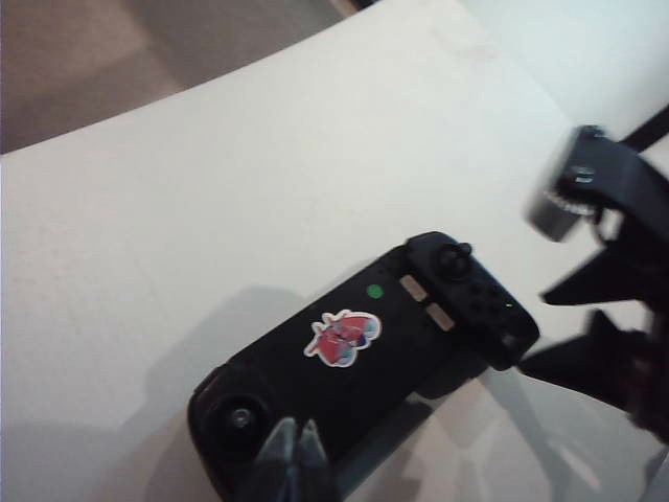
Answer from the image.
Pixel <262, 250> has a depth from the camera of 32.9 centimetres.
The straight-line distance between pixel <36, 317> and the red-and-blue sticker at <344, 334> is 17.5 centimetres.
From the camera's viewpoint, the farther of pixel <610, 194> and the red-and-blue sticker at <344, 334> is the red-and-blue sticker at <344, 334>.
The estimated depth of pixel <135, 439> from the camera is 25.8 centimetres.
